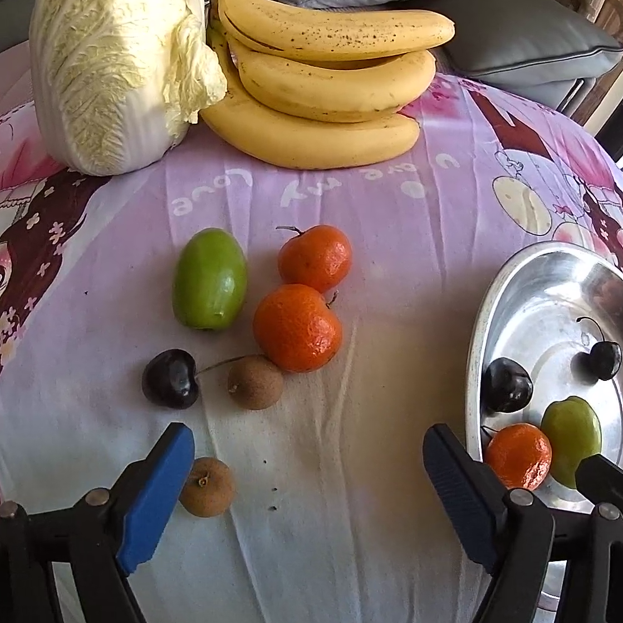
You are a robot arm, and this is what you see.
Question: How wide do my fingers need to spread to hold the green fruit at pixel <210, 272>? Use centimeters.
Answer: 3.3

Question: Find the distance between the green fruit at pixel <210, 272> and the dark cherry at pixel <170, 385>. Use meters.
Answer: 0.053

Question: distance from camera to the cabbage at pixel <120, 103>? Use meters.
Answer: 0.129

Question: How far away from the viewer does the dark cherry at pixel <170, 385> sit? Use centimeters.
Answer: 14.0

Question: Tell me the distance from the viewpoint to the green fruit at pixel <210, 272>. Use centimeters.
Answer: 14.5

